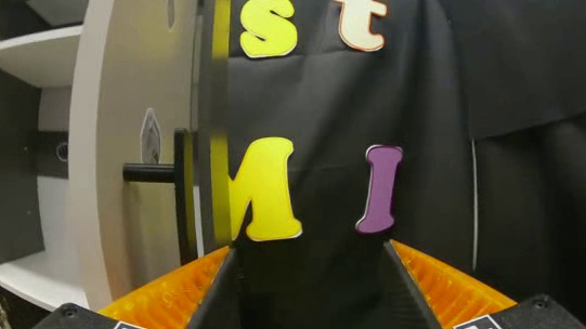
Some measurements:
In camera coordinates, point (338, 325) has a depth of 0.897 metres.
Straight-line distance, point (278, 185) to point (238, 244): 0.209 metres.
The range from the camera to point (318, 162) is 0.859 metres.
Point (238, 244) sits 0.841 metres from the camera.
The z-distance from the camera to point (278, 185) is 0.846 metres.
